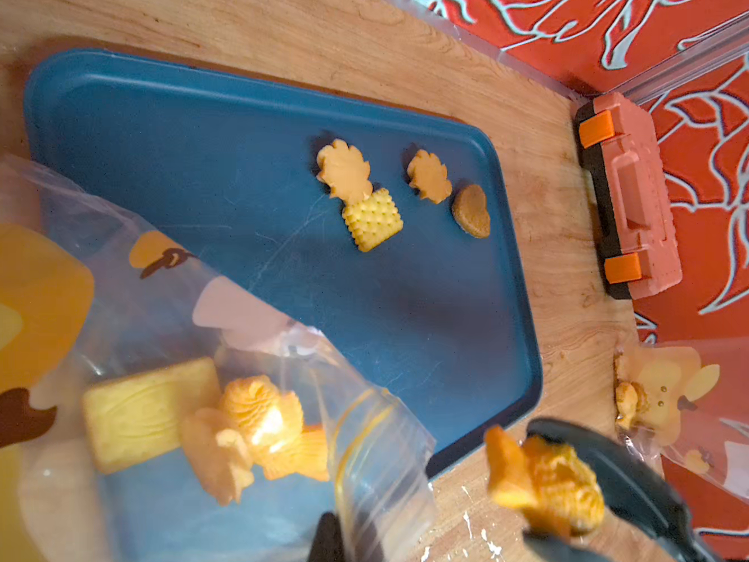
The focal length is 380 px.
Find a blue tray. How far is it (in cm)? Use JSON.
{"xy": [193, 144], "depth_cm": 21.4}
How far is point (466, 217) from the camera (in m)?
0.34
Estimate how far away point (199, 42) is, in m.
0.23
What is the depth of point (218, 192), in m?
0.22
